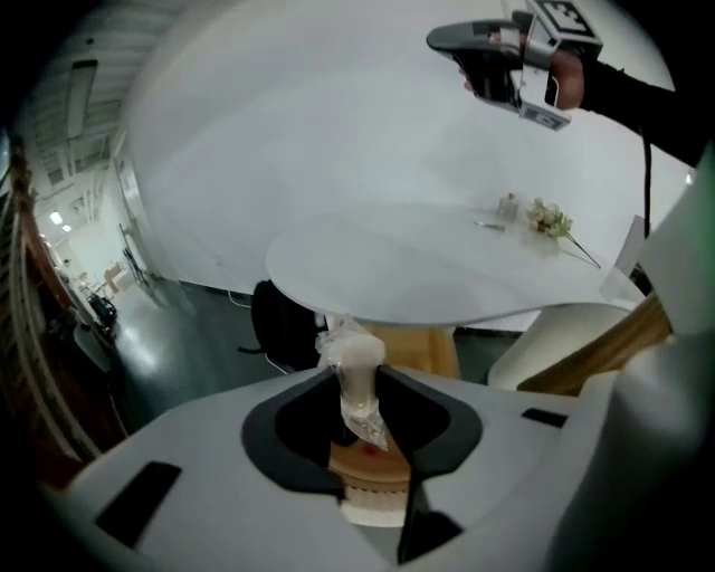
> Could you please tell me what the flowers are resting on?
The flowers are resting on the white table.
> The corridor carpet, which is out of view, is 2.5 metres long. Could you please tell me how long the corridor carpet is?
The corridor carpet is 2.5 metres long, according to the information given.
> Checking: how far is the table located at (x=413, y=268) from my camera right now (cm)? Number only.
23.0
> How far off is the table located at (x=413, y=268) from the spot at pixel (x=493, y=269) (cm)? Number only.
13.1
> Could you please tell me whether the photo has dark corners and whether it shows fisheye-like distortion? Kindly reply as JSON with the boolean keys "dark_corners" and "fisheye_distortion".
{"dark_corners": true, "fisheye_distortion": true}
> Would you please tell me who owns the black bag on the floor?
I'm sorry, but I can't tell from the photo who owns the black bag.
